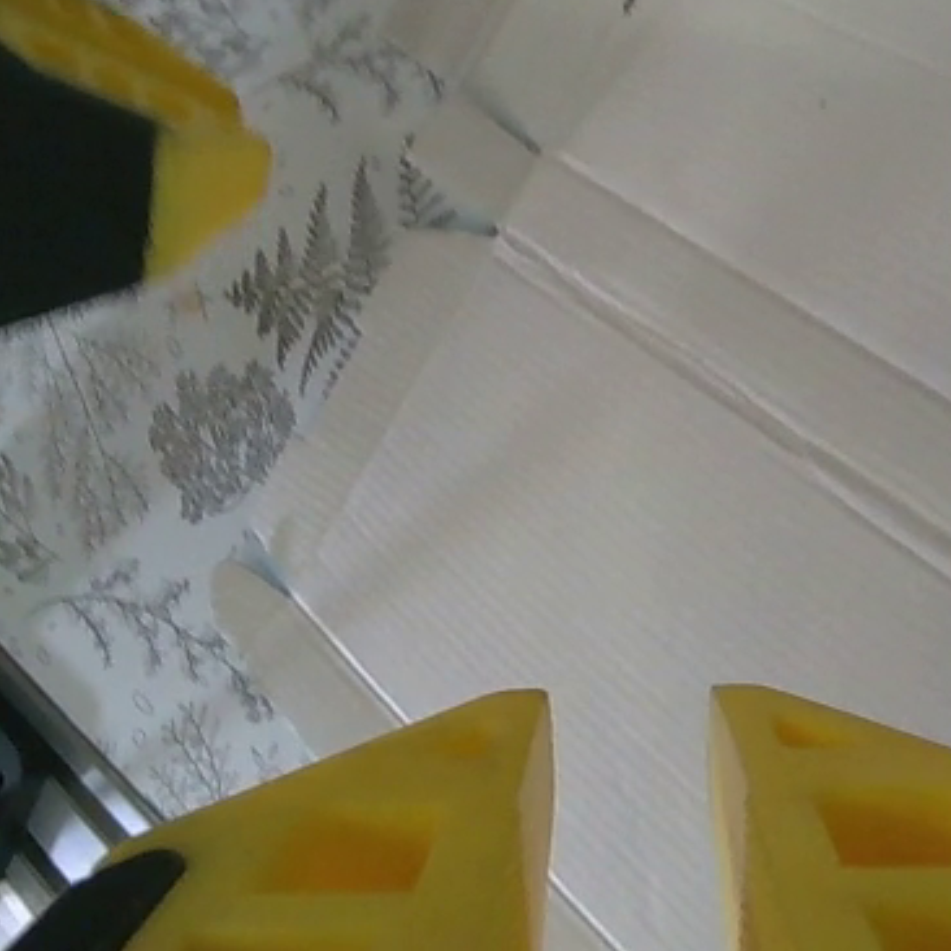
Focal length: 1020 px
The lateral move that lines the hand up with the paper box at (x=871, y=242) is 61 mm to the right.
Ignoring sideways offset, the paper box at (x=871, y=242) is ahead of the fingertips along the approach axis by 163 mm.
